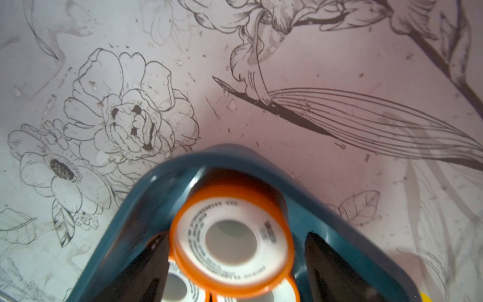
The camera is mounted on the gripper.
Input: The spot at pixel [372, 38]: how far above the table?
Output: 0 millimetres
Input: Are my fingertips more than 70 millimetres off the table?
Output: no
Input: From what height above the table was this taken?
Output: 130 millimetres
